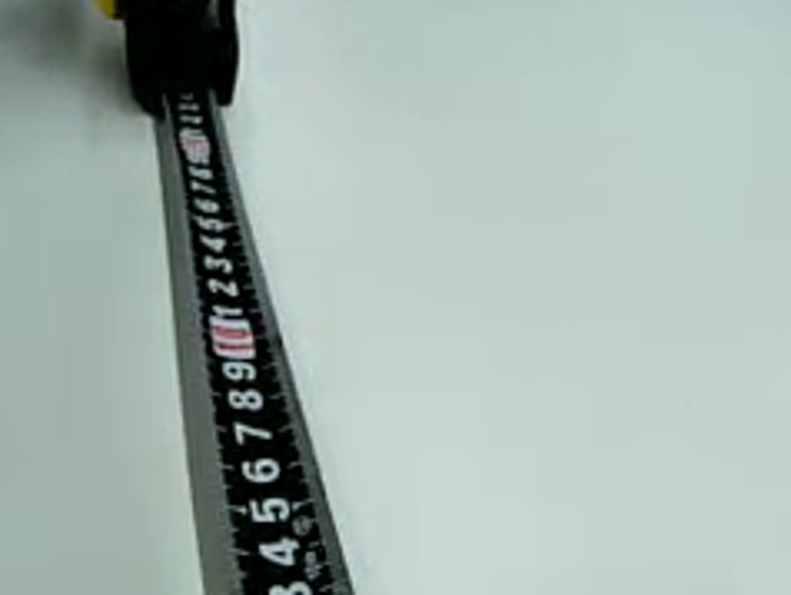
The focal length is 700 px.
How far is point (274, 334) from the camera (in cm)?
18.4
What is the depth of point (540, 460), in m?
0.169
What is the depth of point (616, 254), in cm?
22.5
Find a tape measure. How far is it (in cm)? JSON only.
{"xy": [270, 550], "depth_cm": 13.9}
